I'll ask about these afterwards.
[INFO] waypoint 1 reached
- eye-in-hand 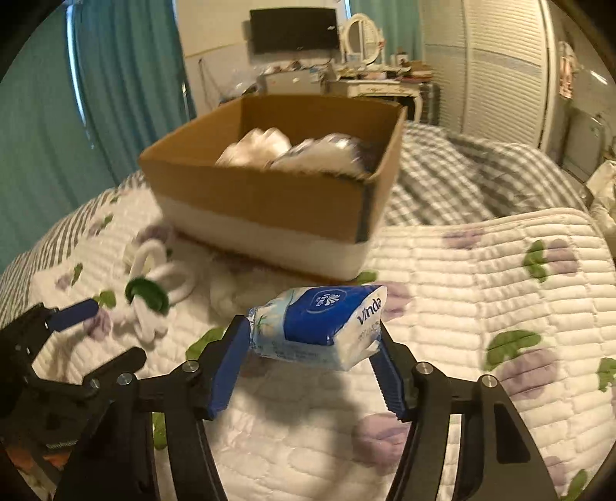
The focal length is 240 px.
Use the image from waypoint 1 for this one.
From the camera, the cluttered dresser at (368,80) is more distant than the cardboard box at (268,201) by 49 in.
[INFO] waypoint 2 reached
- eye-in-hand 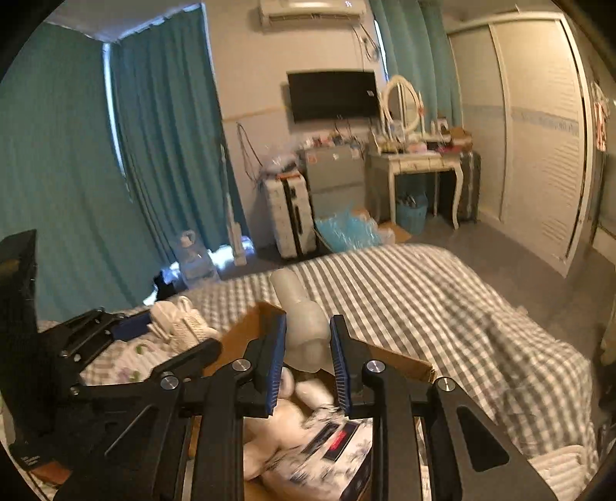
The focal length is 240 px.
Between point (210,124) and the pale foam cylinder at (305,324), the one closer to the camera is the pale foam cylinder at (305,324).
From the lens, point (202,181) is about 70 in away.
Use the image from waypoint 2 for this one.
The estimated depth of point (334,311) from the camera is 15 in.
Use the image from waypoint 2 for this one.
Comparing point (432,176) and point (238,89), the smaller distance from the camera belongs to point (238,89).
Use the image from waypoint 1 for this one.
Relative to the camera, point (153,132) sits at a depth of 57 in.
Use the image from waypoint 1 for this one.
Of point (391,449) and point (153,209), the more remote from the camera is point (153,209).
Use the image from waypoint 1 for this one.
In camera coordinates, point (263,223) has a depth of 6 in.
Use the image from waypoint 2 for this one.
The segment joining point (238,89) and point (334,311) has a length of 72 in.
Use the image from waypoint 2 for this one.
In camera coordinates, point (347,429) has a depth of 7 in.
